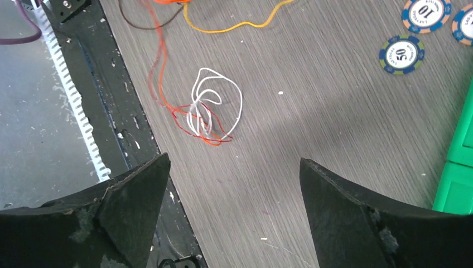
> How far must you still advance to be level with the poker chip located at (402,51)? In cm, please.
Approximately 14.0 centimeters.
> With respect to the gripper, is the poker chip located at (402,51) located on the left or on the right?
That's right.
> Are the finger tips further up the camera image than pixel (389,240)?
Yes.
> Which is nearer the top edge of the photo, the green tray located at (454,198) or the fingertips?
The fingertips are closer to the top edge than the green tray located at (454,198).
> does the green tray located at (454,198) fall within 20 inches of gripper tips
yes
